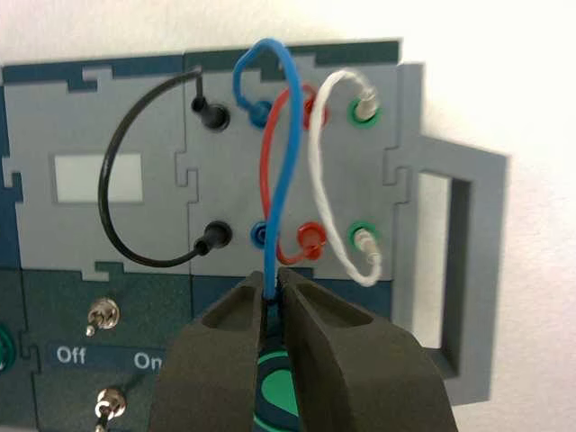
<question>Is it the case that point column 227, row 45 lies farther from the camera than point column 60, row 411? Return a boolean.</question>
<answer>true</answer>
<question>Find the depth of the blue socket at column 259, row 112. In mm, please.</question>
<answer>176 millimeters</answer>
<question>Is the side handle out past 130 millimeters from the camera? Return a boolean.</question>
<answer>true</answer>
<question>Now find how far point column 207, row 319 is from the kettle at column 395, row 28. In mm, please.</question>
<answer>no kettle in view</answer>
